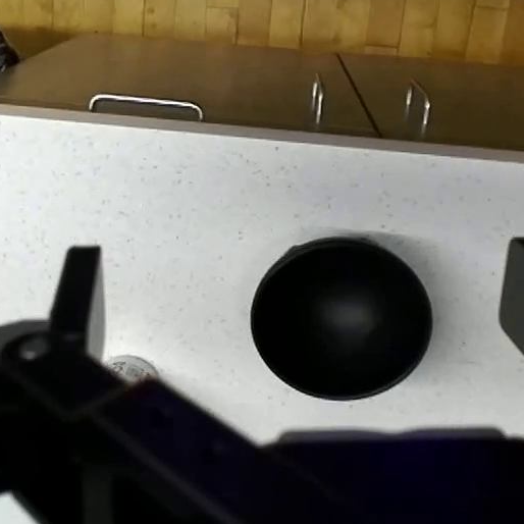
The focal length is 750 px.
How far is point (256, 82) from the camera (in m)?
0.907
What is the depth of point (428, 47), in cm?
129.7
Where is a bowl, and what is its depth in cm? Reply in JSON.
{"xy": [341, 318], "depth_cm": 55.0}
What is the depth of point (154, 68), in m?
0.983
